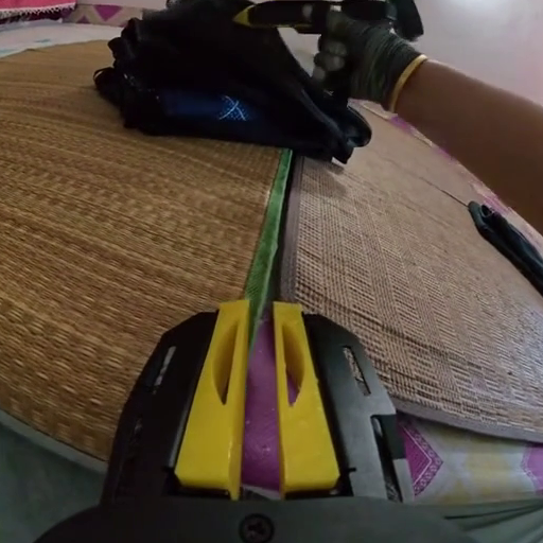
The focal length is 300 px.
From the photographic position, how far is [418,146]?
1363mm

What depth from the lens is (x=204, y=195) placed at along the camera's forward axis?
289 millimetres

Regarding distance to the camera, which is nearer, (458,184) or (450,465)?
(450,465)

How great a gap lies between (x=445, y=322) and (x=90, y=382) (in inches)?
13.96

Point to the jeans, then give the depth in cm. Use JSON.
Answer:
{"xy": [220, 74], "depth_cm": 33.8}

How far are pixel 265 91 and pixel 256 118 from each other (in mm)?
41

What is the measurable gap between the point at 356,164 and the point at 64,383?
0.622 m

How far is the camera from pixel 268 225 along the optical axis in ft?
0.954

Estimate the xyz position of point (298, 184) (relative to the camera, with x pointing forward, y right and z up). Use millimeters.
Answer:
(404, 37, 121)

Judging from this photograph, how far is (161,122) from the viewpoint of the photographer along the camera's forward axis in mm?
332

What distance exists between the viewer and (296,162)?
462 mm

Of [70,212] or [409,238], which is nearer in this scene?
[70,212]

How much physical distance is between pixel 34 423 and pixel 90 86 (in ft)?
1.877

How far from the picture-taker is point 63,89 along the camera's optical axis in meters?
0.396

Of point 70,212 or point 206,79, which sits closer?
point 70,212

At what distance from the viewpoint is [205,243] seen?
0.780 feet

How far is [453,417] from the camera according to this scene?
218 mm

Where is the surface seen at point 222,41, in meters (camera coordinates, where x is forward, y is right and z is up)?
(0.306, -0.059, 0.283)
